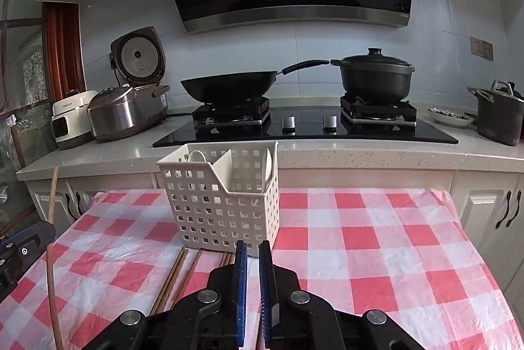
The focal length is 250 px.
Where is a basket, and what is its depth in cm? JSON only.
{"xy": [221, 198], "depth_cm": 31.2}
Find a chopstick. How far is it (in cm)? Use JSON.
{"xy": [171, 278], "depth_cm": 31.8}
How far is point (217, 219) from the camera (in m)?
0.331
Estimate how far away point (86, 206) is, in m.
0.702
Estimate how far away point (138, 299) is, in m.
0.286
